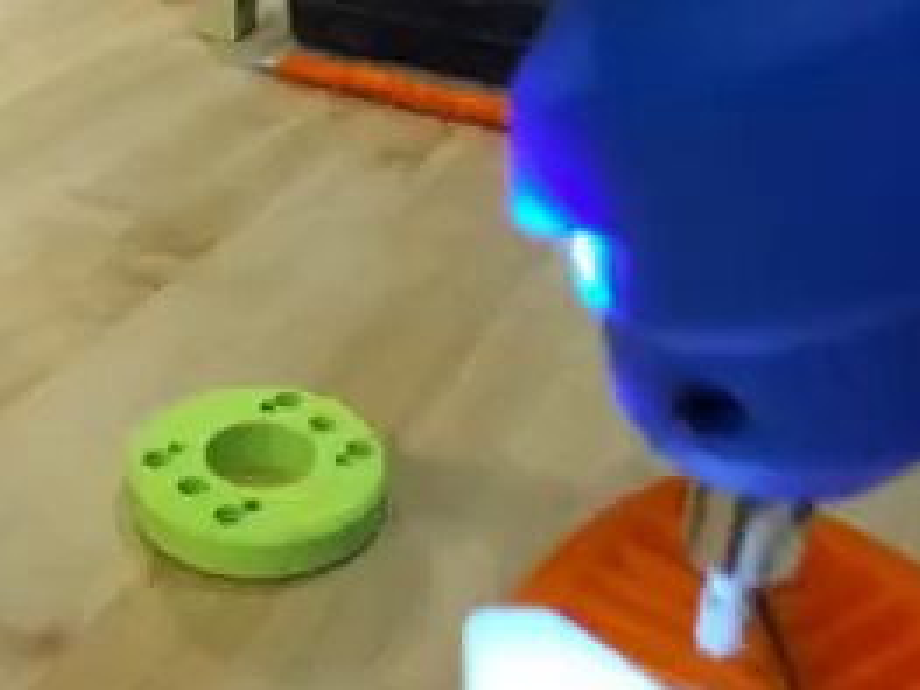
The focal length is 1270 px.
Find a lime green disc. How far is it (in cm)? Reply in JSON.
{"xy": [253, 464], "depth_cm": 44.9}
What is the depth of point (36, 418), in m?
0.474
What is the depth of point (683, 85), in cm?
8.8
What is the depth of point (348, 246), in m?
0.604
